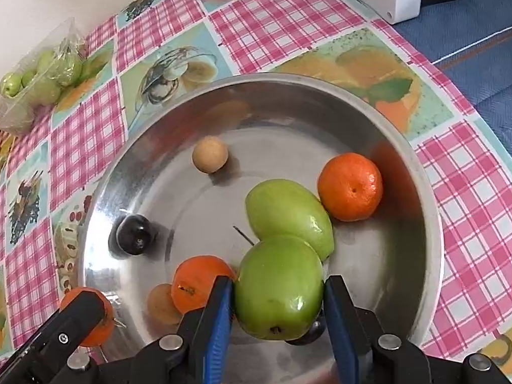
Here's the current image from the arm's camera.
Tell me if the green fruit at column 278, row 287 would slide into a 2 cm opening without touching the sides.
No.
